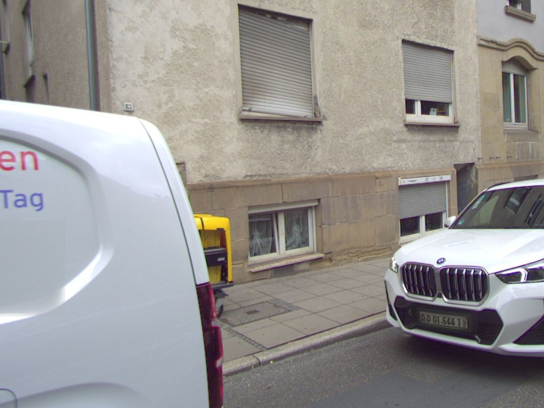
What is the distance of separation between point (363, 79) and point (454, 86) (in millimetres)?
3081

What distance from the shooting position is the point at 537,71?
12223 mm

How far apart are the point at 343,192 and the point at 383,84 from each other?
7.66ft

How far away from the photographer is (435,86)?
31.8 ft

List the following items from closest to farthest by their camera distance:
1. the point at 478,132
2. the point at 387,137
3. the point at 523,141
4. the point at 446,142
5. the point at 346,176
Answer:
the point at 346,176 < the point at 387,137 < the point at 446,142 < the point at 478,132 < the point at 523,141

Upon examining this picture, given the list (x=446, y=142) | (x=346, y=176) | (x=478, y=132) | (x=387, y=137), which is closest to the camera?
(x=346, y=176)

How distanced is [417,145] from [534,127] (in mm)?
5708

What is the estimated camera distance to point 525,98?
495 inches

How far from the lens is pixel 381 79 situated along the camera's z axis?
8545 millimetres

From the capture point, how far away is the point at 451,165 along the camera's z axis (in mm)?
9865

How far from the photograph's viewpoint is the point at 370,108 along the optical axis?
8429mm

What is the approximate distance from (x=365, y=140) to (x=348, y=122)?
1.79 ft

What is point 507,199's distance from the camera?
18.7 feet

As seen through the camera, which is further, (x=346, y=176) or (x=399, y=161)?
(x=399, y=161)

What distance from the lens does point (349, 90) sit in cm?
809

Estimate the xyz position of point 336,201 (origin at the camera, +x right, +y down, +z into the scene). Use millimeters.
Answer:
(1181, -31, 7929)

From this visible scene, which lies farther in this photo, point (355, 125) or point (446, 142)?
point (446, 142)

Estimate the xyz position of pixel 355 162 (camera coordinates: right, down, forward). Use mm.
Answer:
(1597, -743, 8290)

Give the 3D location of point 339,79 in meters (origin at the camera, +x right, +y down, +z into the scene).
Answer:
(1.26, -2.17, 7.96)

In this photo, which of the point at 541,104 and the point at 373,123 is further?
the point at 541,104

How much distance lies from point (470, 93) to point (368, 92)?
138 inches

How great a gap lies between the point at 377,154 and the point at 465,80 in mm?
3499

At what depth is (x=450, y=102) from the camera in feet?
33.2
